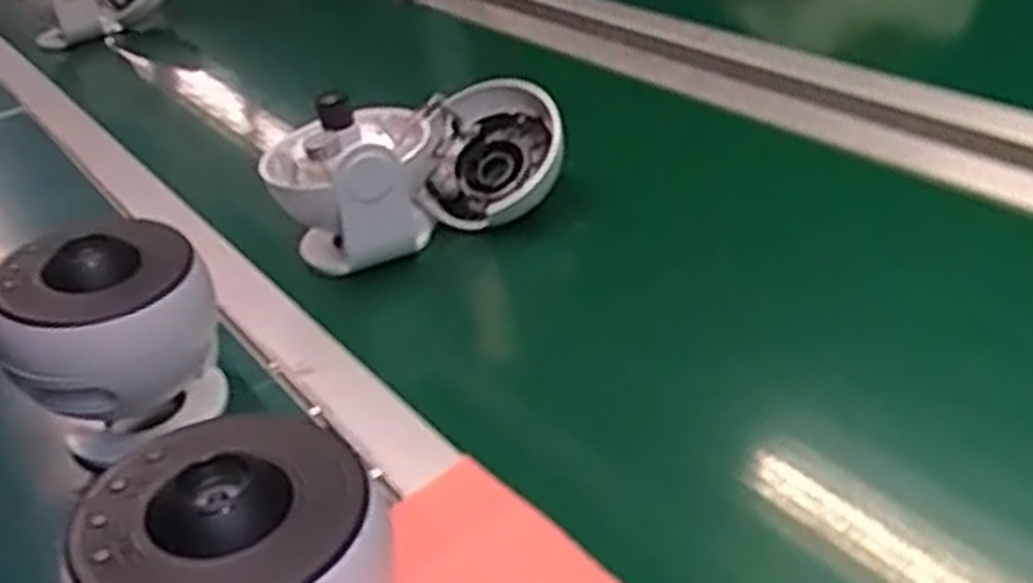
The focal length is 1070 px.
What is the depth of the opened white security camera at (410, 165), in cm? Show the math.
Opposite edges: (271, 196), (558, 105)
Actual size ≈ 21.9 cm
Size in pixels = √((558 − 271)² + (196 − 105)²) = 301 px
Distance = focal length × actual size ÷ size in pixels = 1070 × 21.9 ÷ 301 = 77.9 cm
